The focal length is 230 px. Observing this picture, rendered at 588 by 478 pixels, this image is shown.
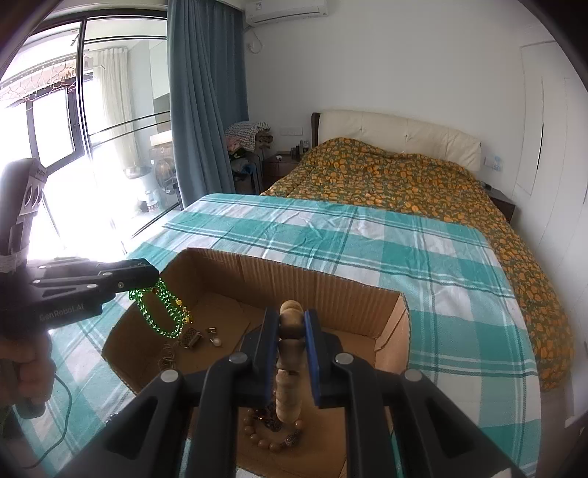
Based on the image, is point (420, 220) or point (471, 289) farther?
point (420, 220)

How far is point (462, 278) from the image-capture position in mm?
337

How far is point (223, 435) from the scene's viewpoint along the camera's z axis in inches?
1.62

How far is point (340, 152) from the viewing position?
178.8 cm

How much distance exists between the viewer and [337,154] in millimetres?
1788

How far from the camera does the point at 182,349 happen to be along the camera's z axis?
264 millimetres

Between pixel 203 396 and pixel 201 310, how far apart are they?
291mm

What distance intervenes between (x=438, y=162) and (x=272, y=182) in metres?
1.737

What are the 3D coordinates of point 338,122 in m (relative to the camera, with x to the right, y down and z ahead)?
(0.469, -1.269, 1.871)

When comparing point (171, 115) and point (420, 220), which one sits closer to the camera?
point (420, 220)

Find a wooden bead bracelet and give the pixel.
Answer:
(289, 371)

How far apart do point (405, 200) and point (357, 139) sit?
36.76 inches

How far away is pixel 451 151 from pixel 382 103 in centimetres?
80.4

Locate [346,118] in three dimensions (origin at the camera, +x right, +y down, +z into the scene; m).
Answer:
(0.541, -1.287, 1.823)

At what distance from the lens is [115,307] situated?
1.074ft

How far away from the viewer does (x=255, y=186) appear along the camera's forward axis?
2.348 meters

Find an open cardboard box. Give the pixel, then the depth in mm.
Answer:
[294, 272], 252 mm

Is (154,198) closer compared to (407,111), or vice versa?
(407,111)

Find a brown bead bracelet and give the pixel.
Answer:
(272, 437)

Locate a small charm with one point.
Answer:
(191,336)

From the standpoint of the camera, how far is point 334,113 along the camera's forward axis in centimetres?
186.3
